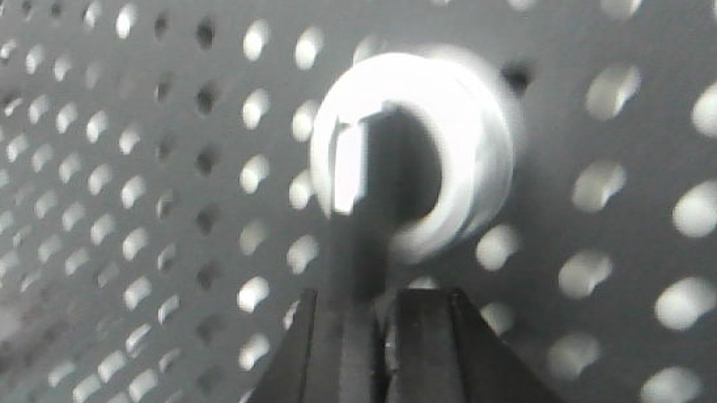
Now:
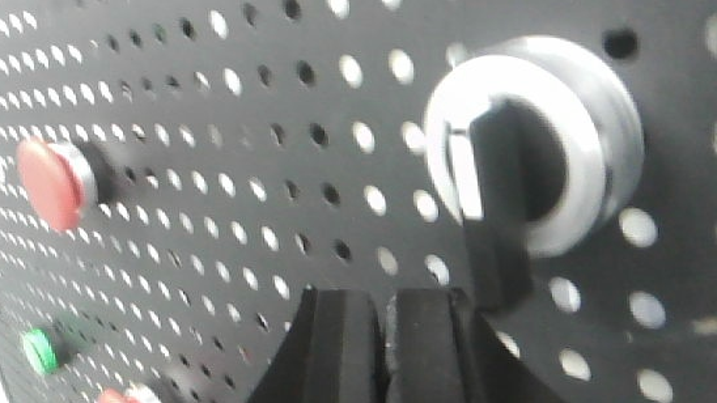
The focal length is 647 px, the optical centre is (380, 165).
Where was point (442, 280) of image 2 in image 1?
[297, 270]
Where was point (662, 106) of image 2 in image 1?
[534, 145]
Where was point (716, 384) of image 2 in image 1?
hidden
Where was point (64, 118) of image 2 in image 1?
out of view
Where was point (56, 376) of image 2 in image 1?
out of view
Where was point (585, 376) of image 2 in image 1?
hidden
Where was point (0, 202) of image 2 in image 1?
out of view
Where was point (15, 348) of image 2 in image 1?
out of view
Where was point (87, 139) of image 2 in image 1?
out of view
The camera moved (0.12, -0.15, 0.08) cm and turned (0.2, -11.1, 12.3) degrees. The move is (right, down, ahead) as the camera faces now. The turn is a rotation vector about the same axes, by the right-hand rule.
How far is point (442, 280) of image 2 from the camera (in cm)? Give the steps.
Same point in image 1: (297, 270)
Lens distortion: small
Without the rotation = (297, 270) rotated by (-0.2, 11.1, -12.3) degrees = (446, 274)
Disparity in y = 274 - 280 = -6 px, too small to triangulate
Depth ≈ 16.3 cm
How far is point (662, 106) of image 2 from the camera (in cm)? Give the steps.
Same point in image 1: (534, 145)
Lens distortion: small
Without the rotation = (534, 145) rotated by (-0.2, 11.1, -12.3) degrees = (665, 97)
Disparity in y = 97 - 106 = -9 px, too small to triangulate
Depth ≈ 11.4 cm
